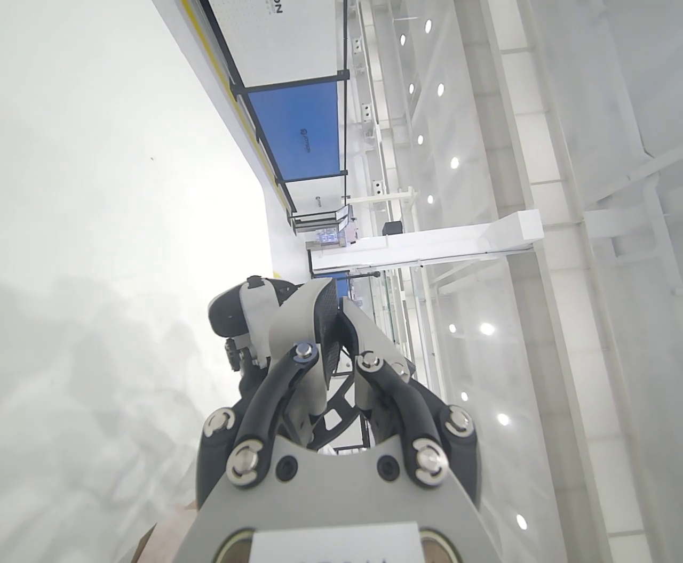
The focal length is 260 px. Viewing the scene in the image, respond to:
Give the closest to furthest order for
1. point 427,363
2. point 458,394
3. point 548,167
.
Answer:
point 548,167 < point 458,394 < point 427,363

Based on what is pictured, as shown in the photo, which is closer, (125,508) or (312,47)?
(125,508)

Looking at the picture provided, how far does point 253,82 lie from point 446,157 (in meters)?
3.698

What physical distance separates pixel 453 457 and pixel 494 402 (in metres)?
4.960

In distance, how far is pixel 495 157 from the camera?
11.833 feet

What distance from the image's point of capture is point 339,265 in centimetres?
413.3

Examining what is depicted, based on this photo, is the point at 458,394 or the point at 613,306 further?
the point at 458,394

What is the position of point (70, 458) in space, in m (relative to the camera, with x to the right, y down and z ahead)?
(-0.174, 0.105, 0.149)

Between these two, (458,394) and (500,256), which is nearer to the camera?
(500,256)

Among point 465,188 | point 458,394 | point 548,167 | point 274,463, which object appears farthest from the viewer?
point 458,394

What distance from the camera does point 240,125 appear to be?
2.094 meters

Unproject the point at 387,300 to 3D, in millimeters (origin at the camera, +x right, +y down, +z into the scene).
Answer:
(1140, 93, 5527)

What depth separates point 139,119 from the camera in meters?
0.247

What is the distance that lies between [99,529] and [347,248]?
160.75 inches

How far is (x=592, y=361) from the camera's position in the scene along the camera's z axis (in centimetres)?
260.0

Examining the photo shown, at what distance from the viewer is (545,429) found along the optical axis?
3146mm

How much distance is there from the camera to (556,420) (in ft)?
9.886

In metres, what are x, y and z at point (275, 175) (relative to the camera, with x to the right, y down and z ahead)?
(-0.781, -1.520, 2.984)

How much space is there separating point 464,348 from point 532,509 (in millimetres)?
2467

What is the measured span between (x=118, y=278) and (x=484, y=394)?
513.1 cm

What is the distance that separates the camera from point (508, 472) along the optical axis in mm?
3777

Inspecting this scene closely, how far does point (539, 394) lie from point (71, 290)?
4421 mm

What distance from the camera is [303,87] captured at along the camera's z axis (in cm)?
197.9
